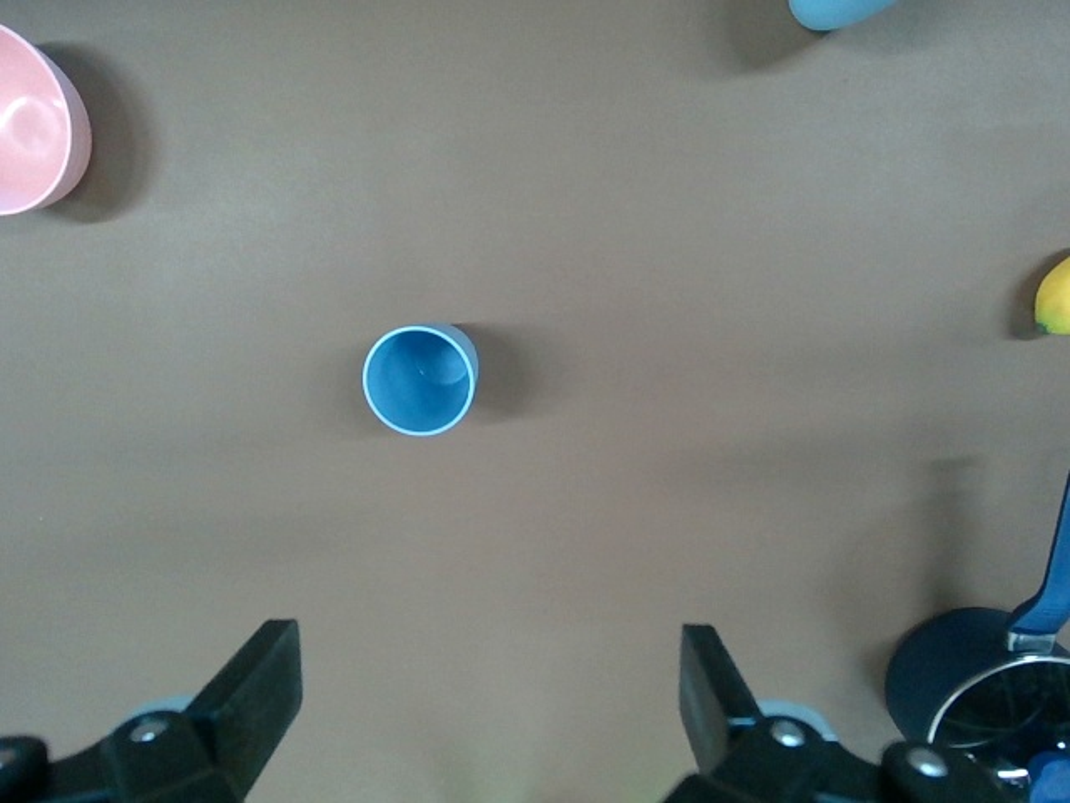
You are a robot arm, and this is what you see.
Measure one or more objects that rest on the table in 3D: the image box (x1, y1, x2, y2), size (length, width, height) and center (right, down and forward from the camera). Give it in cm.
1. light blue object: [363, 323, 478, 437]; [8.2, 7.3, 9.7]; [-7.9, -2.3, 51.1] cm

